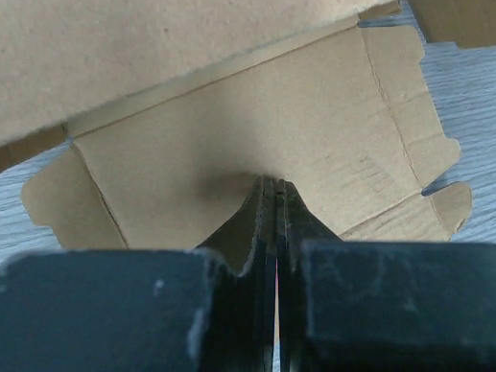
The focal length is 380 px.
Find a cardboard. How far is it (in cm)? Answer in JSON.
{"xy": [335, 117], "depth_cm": 16.2}
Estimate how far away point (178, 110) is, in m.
0.145
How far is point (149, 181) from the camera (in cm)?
14.3
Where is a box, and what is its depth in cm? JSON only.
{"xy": [333, 98], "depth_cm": 16.1}
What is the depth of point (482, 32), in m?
0.138
